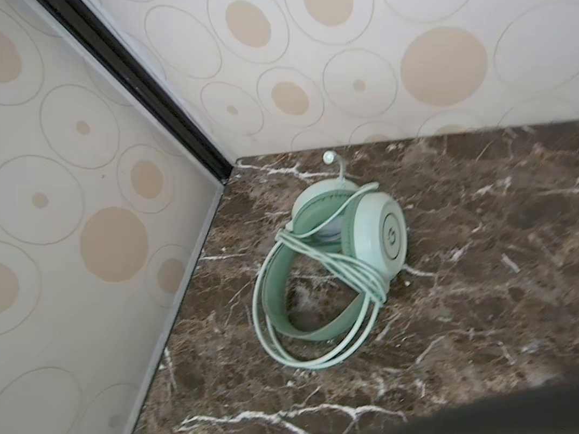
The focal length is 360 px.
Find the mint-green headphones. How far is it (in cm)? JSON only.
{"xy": [347, 227], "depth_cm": 40.0}
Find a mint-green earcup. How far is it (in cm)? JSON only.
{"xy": [318, 209], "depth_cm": 42.9}
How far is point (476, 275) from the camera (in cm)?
42.1
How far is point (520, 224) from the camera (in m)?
0.428
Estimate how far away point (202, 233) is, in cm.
68.4
